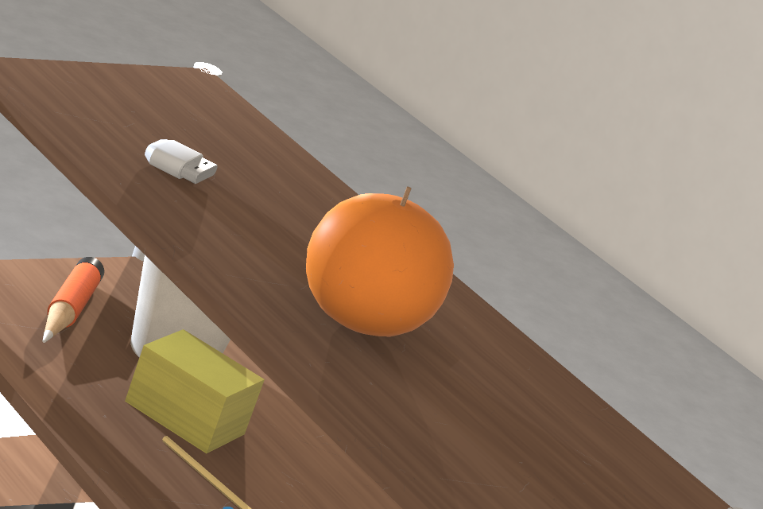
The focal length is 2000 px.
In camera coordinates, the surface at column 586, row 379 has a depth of 3.9m.
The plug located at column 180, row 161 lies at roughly 1.1m from the camera.
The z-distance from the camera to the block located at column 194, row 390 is 1.1m.
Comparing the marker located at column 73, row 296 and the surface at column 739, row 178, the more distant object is the surface at column 739, row 178.
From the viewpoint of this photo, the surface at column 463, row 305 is 1.1m away.
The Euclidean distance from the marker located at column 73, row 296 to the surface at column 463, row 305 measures 0.3m.
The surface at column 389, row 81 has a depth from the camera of 5.0m.
